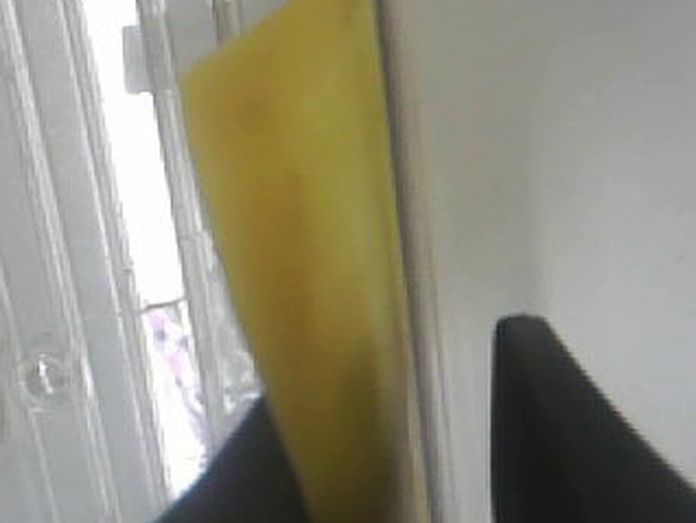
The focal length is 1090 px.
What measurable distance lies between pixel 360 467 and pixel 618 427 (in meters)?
0.02

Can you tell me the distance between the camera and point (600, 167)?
0.17 m

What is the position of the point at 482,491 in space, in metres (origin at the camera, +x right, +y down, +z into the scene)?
(0.024, 0.041, 0.203)

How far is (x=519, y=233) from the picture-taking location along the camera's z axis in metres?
0.18

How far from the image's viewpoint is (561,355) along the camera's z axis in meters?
0.11

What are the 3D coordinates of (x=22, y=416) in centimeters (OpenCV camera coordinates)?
(-5.7, 2.7, 20.2)

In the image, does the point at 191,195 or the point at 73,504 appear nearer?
the point at 191,195

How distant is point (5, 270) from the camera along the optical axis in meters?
0.19

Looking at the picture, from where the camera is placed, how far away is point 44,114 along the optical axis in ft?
0.58

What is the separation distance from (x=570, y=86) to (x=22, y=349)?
104 mm

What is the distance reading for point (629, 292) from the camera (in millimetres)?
184

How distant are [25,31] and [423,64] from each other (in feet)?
0.21

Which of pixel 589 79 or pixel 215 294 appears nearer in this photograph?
pixel 589 79

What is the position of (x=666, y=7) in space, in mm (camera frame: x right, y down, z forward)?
(49, -39, 164)

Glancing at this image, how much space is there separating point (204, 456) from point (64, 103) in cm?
6.8

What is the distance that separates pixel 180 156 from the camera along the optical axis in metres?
0.18

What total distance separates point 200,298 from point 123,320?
0.01 meters

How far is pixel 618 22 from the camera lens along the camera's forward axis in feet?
0.54

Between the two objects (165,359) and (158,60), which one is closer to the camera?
(158,60)

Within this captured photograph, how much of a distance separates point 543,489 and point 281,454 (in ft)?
0.07

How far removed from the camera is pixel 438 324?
18.9cm
